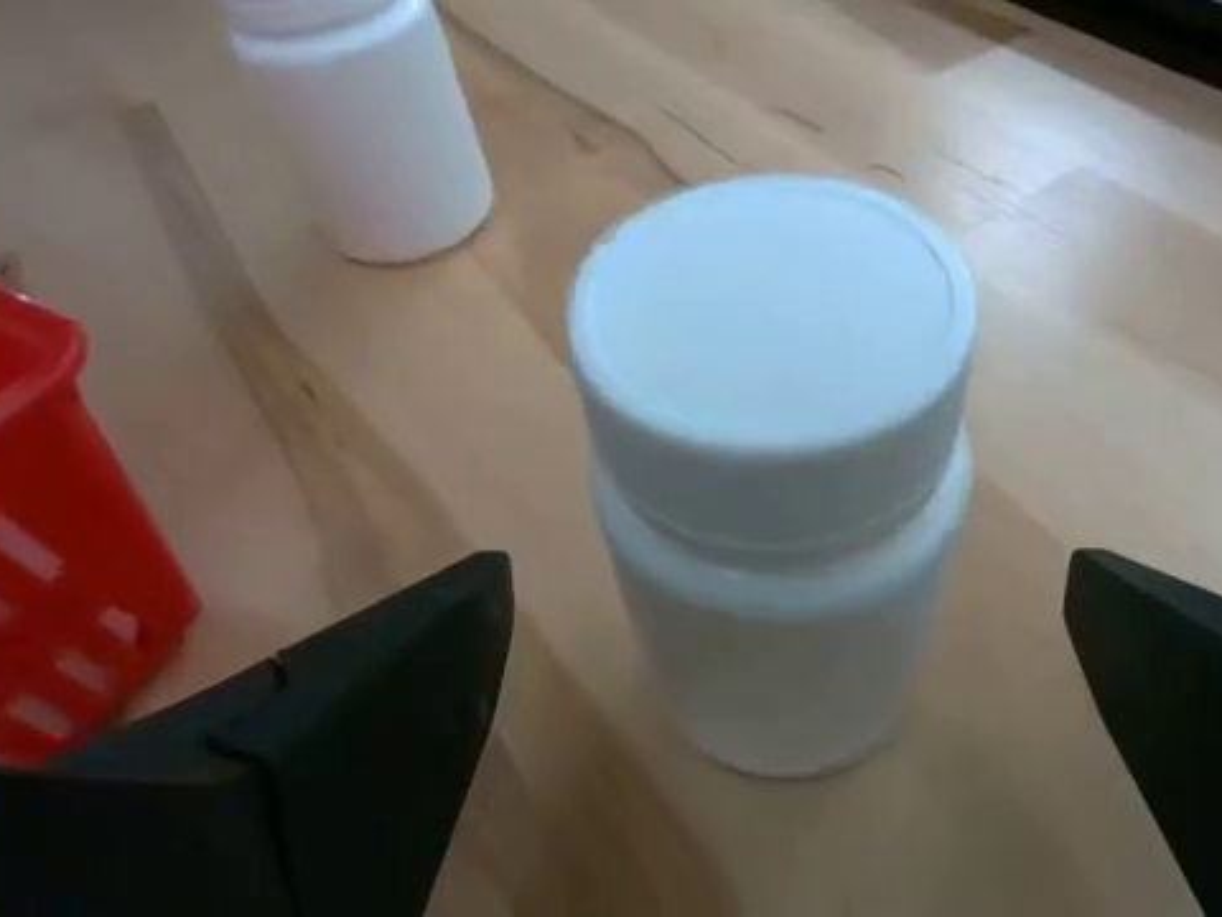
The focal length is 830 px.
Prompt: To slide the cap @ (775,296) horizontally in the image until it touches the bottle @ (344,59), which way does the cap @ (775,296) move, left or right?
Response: Left

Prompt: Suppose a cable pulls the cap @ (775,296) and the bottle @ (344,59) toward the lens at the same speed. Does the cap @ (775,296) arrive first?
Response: Yes

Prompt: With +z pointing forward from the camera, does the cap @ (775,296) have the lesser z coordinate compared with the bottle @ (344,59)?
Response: Yes

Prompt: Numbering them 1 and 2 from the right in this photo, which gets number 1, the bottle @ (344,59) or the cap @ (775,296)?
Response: The cap

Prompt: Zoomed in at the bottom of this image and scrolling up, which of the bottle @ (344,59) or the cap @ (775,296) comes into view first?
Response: The cap

